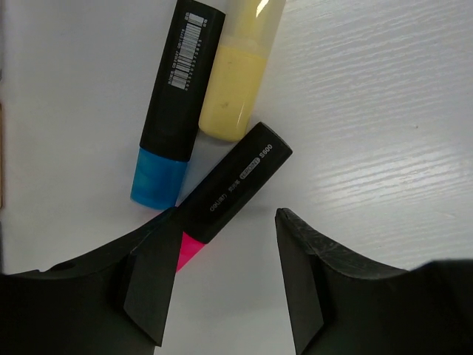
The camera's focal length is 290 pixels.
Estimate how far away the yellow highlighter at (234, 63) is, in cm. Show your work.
Real size ≈ 2.3 cm
Endpoints: (214, 58), (263, 72)
Size in pixels = √((263 - 214)² + (72 - 58)²) = 51 px
Depth = focal length · real size / size in pixels = 290 · 2.3 / 51 = 13.1 cm
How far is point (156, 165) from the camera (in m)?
0.149
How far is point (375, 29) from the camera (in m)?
0.133
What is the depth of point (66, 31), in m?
0.146
